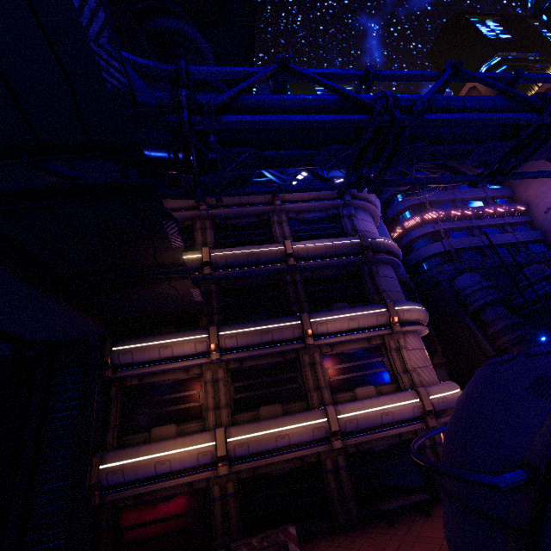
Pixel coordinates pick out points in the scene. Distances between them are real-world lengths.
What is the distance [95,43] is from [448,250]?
3769 centimetres

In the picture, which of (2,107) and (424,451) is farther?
(424,451)

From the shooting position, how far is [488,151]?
330 inches

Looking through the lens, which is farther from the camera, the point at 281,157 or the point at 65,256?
the point at 65,256

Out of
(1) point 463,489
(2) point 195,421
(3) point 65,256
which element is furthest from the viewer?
(2) point 195,421

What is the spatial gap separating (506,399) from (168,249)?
8692 millimetres

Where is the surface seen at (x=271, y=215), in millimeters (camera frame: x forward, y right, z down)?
(18625, -262, -4045)

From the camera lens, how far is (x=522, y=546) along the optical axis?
3.22 meters

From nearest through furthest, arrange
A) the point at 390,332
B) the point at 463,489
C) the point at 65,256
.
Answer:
1. the point at 463,489
2. the point at 65,256
3. the point at 390,332

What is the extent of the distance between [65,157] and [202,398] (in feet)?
38.5

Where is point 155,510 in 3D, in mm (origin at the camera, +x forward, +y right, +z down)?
(11555, -5037, 9840)

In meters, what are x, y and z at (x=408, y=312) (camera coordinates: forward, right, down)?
(15.71, 7.59, 2.09)

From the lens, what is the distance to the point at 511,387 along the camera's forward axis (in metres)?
4.25

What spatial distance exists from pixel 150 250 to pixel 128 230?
110cm

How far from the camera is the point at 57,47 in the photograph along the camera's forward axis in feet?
12.9

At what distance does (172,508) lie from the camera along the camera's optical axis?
458 inches

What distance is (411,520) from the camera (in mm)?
11266

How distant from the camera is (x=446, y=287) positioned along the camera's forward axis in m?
25.3

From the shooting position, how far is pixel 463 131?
8484 millimetres

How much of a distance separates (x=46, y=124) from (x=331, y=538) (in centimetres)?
1591

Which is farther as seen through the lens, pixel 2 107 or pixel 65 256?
pixel 65 256

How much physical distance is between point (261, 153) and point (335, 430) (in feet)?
38.7

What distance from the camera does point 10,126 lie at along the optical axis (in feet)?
15.6
